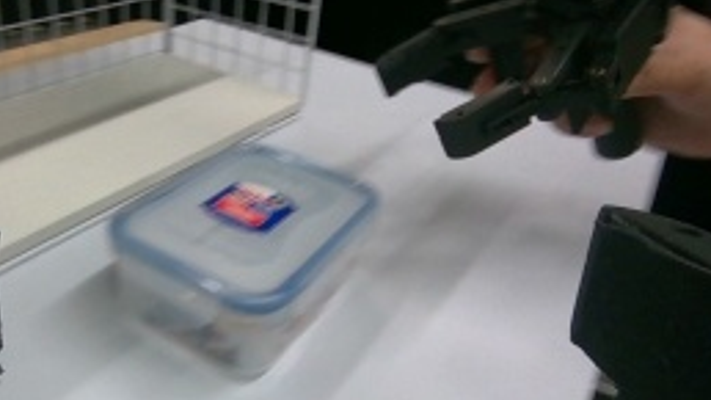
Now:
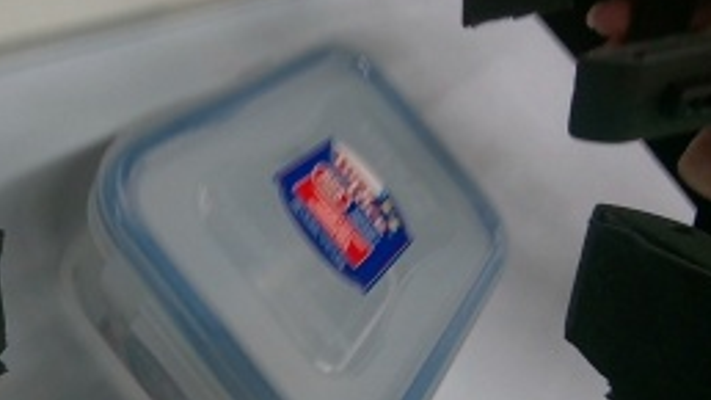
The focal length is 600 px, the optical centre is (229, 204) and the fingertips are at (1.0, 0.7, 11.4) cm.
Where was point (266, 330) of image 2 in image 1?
[207, 258]
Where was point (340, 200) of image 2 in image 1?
[243, 203]
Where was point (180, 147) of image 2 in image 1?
[148, 208]
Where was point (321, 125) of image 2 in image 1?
[229, 179]
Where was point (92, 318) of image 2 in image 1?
[142, 318]
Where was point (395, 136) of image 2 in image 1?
[282, 171]
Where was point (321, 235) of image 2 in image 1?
[234, 218]
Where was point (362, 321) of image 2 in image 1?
[267, 245]
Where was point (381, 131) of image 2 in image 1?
[271, 171]
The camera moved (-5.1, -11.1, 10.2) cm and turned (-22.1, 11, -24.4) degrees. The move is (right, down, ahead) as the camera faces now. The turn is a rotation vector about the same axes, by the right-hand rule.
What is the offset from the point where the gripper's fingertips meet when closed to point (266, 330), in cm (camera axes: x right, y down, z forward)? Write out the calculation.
Match in image 1: (207, 258)
Lens distortion: small
Without the rotation = (207, 258) rotated by (22.1, -11, 24.4) degrees = (117, -15)
Parallax in y = -15 - 330 = -345 px
Pixels from centre = -15 - 204 = -219 px
Depth = (focal length * move down - pixels from centre * move ahead) / parallax = (600 * (-11.1) - (-219) * 10.2) / (-345) = (-6660 - (-2233.8)) / (-345) = -4426.2 / (-345) = 12.8 cm
Right of the camera = (x - centre x) * depth / focal length = (266 - 229) * 12.8 / 600 = 0.8 cm
Down from the camera = (y - centre y) * depth / focal length = (330 - 204) * 12.8 / 600 = 2.7 cm
Offset = (right, down, depth) - fingertips = (0.8, 2.7, 12.8) - (1.0, 0.7, 11.4) = (-0.2, 2.0, 1.4) cm
Between the fingers? no
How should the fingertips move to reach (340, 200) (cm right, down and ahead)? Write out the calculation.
Match in image 1: (243, 203)
Lens distortion: small
Without the rotation = (243, 203) rotated by (22.1, -11, 24.4) degrees = (177, -55)
Parallax in y = -55 - 200 = -255 px
Pixels from centre = -55 - 204 = -259 px
Depth = (focal length * move down - pixels from centre * move ahead) / parallax = (600 * (-11.1) - (-259) * 10.2) / (-255) = (-6660 - (-2641.8)) / (-255) = -4018.2 / (-255) = 15.8 cm
Right of the camera = (x - centre x) * depth / focal length = (340 - 229) * 15.8 / 600 = 2.9 cm
Down from the camera = (y - centre y) * depth / focal length = (200 - 204) * 15.8 / 600 = -0.1 cm
Offset = (right, down, depth) - fingertips = (2.9, -0.1, 15.8) - (1.0, 0.7, 11.4) = (1.9, -0.8, 4.4) cm
Between the fingers? no
